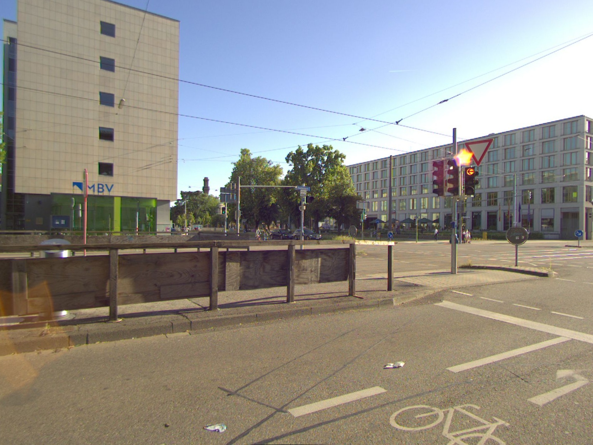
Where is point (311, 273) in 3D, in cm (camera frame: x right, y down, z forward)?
(28, 90, 679)

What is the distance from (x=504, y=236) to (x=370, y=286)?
26.5 ft

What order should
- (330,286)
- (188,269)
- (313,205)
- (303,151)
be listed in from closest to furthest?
1. (188,269)
2. (330,286)
3. (313,205)
4. (303,151)

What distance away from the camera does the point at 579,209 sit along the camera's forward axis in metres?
70.9

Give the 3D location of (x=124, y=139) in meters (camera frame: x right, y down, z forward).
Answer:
(-17.24, -8.00, 36.26)

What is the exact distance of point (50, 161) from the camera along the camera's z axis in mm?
32979

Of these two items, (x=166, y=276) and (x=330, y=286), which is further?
(x=330, y=286)

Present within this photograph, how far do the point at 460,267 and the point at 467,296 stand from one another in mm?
4745

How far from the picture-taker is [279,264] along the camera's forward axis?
253 inches

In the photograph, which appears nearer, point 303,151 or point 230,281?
point 230,281

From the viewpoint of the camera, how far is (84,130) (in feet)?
113

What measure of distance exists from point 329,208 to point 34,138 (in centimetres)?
4084

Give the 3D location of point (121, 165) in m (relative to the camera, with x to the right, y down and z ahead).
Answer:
(-17.55, -5.43, 36.06)

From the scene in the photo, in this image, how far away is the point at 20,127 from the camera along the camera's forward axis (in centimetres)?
3188

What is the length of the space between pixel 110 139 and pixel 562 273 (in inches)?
1459

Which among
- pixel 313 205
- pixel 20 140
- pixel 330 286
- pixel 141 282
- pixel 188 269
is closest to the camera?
pixel 141 282

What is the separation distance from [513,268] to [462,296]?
5.92 m

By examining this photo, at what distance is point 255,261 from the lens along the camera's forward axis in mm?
6174

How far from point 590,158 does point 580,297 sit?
8494 cm

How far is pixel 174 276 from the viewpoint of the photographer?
5.42m

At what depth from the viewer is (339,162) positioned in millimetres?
68033

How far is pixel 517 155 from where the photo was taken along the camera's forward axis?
8073cm

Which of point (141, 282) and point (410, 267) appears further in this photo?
point (410, 267)
